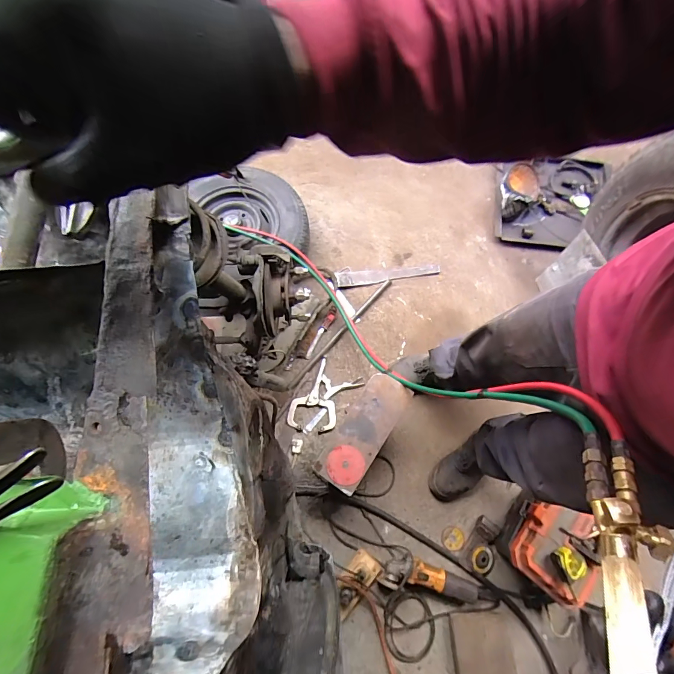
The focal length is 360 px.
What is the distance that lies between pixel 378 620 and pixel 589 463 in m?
0.959

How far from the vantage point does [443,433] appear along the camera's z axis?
1.239 m

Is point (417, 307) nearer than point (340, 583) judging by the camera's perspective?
No

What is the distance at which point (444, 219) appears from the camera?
5.239 feet

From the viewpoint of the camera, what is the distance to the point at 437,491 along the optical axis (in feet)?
3.747

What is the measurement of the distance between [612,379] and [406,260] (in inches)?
42.13

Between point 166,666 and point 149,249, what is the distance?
276 mm

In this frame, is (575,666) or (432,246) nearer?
(575,666)

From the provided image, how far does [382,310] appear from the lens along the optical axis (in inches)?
55.31

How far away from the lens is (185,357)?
12.26 inches

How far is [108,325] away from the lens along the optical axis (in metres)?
0.246

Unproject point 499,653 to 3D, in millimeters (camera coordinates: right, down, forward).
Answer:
(462, 900, 1033)

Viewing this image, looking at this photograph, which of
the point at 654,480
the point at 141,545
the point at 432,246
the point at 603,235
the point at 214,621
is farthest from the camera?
the point at 432,246

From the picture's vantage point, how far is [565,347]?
0.571 meters

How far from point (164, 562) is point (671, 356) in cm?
45.9

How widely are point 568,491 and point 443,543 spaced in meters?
0.634

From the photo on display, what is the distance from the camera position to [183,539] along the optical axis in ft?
0.994

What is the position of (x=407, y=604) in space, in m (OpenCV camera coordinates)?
(0.211, 0.797, 1.082)

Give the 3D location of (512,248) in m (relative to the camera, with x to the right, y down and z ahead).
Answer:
(0.744, -0.376, 1.536)

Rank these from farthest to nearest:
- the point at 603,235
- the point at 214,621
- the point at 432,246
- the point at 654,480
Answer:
the point at 432,246 > the point at 603,235 > the point at 654,480 > the point at 214,621

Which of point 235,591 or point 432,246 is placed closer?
point 235,591

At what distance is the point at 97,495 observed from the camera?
21.2 cm

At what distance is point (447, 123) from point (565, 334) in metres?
0.451
